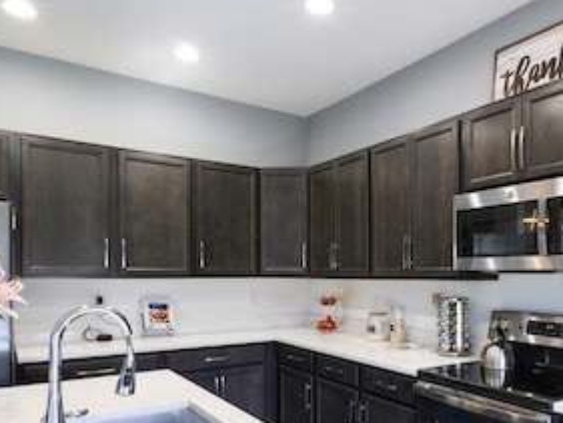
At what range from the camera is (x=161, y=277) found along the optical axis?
3.88 m

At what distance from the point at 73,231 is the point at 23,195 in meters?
0.34

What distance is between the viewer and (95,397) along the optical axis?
1.94 m

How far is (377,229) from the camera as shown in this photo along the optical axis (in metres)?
3.22

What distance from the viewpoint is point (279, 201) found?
13.5ft

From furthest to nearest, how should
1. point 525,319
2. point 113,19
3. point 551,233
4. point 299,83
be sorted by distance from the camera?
point 299,83 → point 113,19 → point 525,319 → point 551,233

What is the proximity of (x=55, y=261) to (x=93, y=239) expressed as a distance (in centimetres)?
26

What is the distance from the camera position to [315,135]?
185 inches

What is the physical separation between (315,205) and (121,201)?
1368mm

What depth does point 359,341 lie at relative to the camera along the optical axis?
3.48 metres

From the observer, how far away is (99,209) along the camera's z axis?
3626 mm

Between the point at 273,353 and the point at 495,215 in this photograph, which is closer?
the point at 495,215

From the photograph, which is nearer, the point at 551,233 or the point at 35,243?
the point at 551,233

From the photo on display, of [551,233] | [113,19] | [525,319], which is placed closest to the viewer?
[551,233]

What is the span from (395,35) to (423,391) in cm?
215

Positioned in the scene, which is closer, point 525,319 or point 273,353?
point 525,319

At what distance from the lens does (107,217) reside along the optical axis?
11.9 feet

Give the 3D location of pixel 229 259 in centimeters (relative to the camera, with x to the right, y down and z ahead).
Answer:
(-36, 40, 396)

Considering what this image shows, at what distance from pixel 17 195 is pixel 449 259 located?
266 cm

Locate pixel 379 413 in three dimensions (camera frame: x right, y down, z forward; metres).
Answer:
(0.56, 1.15, 2.62)

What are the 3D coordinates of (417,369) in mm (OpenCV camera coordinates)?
(713, 824, 2394)

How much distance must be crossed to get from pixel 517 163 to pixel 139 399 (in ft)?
6.36

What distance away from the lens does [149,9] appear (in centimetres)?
308
